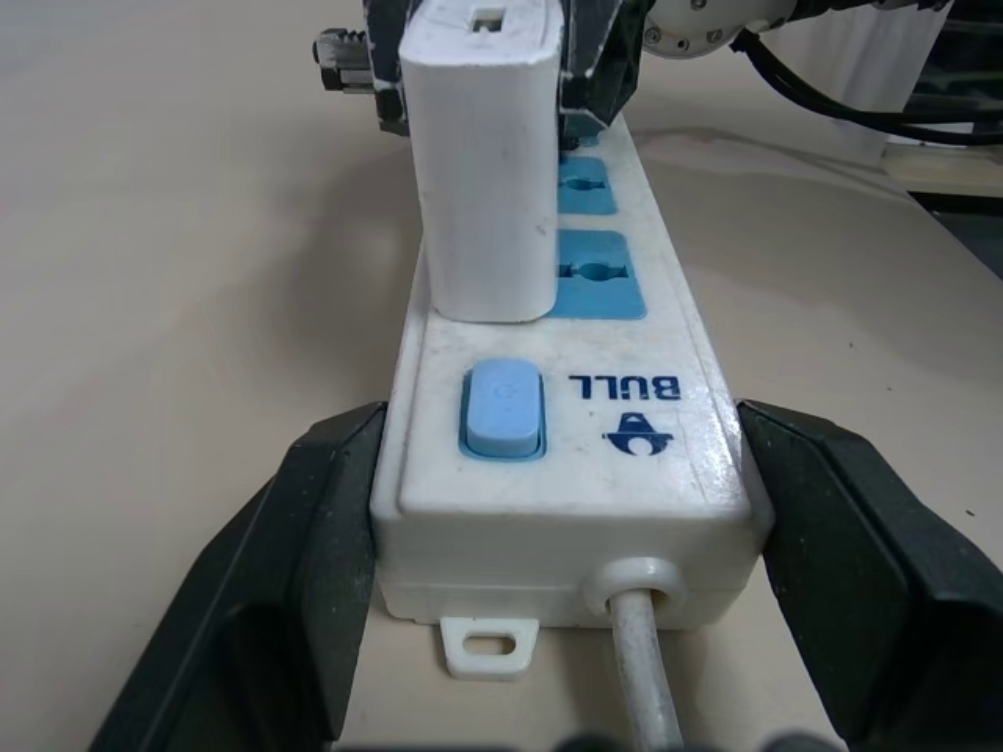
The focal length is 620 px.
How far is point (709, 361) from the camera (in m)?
0.110
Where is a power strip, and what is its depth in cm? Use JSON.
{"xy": [627, 431], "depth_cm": 9.6}
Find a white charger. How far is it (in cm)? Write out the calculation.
Pixel: (483, 157)
Endpoints: (414, 161), (558, 161)
Size in pixels = 558 − 414 = 144 px
Actual size ≈ 2.1 cm
Distance from the camera = focal length × actual size ÷ size in pixels = 620 × 2.1 ÷ 144 = 9.0 cm
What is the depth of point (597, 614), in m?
0.097
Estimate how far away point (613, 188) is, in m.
0.162
